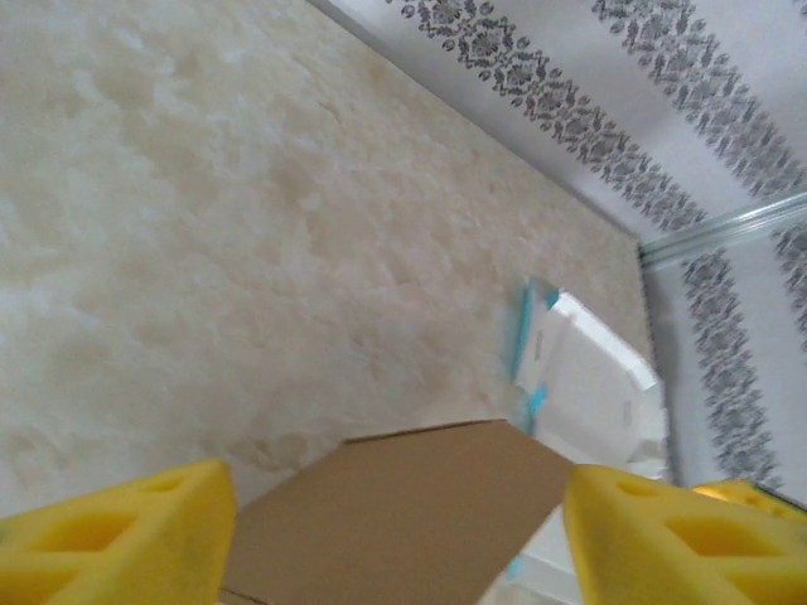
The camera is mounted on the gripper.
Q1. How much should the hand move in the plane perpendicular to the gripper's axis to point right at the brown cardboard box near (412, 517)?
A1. right 0.6 cm, then down 10.3 cm

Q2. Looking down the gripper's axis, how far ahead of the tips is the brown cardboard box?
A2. 8.2 cm

